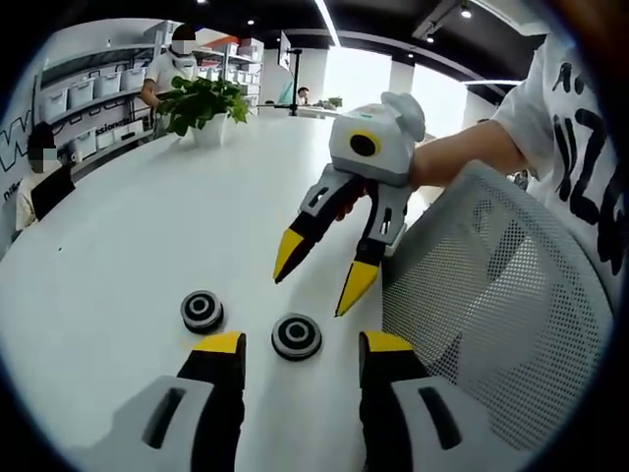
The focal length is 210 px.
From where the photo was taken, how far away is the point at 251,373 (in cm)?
14.7

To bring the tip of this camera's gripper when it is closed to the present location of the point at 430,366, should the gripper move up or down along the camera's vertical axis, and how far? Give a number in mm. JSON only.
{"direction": "down", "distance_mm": 64}

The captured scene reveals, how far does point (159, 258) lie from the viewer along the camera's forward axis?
229 millimetres

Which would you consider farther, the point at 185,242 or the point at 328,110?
the point at 328,110

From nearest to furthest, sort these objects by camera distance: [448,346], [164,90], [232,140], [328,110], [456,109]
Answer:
[448,346], [232,140], [164,90], [328,110], [456,109]

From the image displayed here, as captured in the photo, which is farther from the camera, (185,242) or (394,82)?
(394,82)

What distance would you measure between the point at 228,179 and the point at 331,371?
1.396 ft

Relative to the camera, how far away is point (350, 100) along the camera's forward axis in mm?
4069

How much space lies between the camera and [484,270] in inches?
5.82

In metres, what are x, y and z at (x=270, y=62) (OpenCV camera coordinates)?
(-0.979, -4.282, 3.614)

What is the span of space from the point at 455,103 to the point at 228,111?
5.434 metres

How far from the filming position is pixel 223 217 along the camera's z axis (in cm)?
31.6

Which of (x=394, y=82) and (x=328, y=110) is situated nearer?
(x=328, y=110)

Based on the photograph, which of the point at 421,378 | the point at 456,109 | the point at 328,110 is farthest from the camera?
the point at 456,109

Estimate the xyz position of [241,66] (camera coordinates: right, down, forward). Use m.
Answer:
(-1.407, -3.481, 2.929)

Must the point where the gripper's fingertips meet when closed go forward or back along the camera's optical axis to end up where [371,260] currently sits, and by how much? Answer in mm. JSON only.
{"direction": "forward", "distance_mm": 48}

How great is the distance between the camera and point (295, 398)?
0.440 feet

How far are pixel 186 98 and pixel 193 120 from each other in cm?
9.3

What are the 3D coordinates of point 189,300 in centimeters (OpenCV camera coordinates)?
(-11.8, 5.9, 17.1)

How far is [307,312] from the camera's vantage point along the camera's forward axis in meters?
0.204

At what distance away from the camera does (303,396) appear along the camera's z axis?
0.136 m

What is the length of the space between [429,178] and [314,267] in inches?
7.35

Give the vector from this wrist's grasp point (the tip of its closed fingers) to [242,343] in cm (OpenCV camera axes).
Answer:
(-4.0, -0.4, -2.0)

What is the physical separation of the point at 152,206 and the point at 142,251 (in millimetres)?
138

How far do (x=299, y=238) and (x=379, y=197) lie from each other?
0.269ft

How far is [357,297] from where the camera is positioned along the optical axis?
158mm

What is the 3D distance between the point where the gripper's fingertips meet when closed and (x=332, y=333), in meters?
0.081
